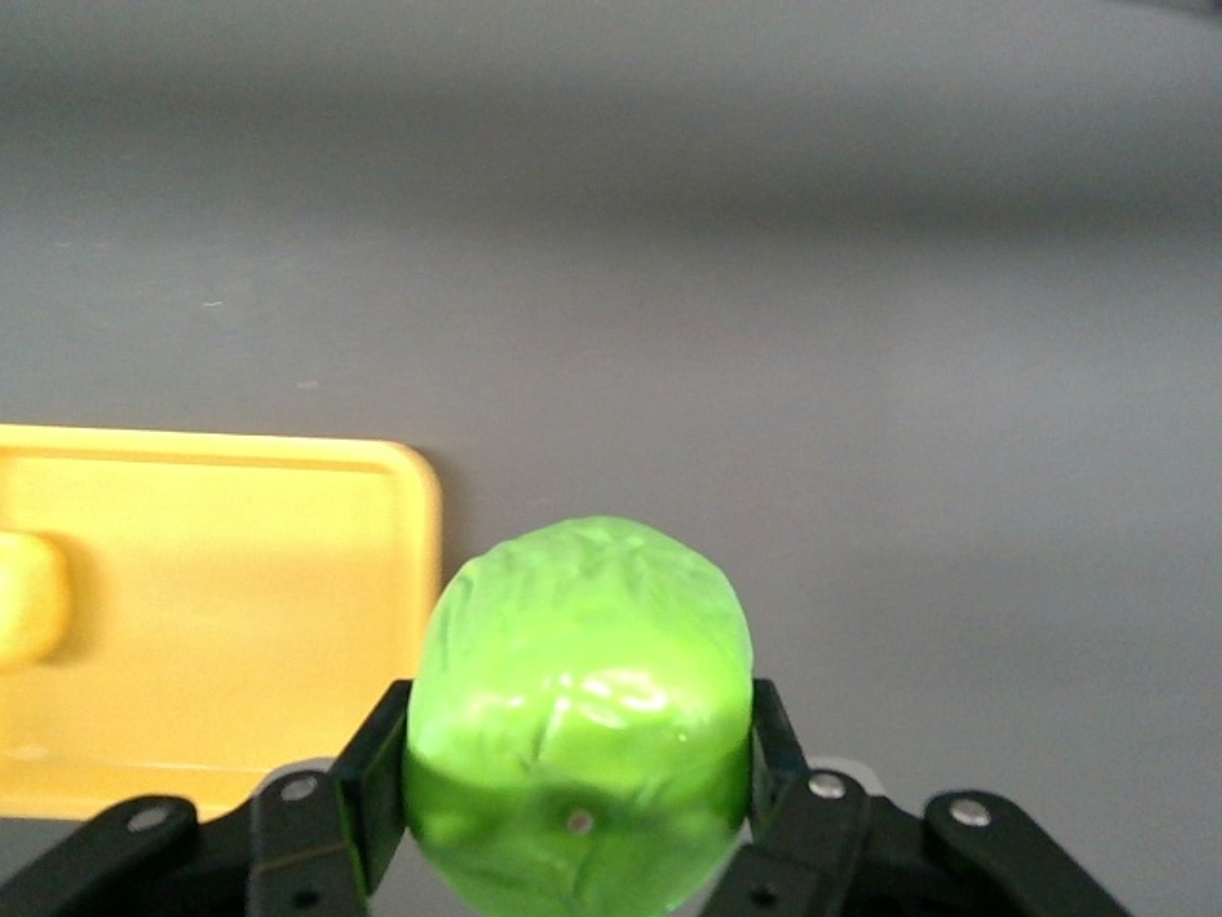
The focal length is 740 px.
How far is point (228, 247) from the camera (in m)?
0.483
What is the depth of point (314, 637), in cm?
50.4
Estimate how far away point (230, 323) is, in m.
0.488
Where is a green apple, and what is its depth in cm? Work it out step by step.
Position in the image: (579, 717)
Endpoints: (409, 717), (749, 717)
Apparent span = 749 - 409 = 340 px
Actual span ≈ 6.5 cm
Distance = focal length × actual span / apparent span = 740 × 6.5 / 340 = 14.1 cm
